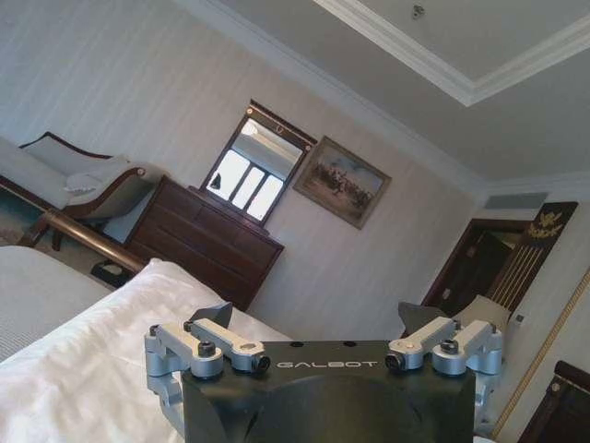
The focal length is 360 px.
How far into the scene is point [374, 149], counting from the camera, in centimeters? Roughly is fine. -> ~356 cm.
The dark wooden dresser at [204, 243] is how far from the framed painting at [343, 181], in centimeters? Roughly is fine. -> ~145 cm.
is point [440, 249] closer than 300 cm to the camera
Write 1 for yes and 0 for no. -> 0
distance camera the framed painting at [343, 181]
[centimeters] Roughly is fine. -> ~354 cm.
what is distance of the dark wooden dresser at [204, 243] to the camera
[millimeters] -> ~2990 mm.
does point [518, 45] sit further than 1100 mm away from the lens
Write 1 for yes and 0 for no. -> 1
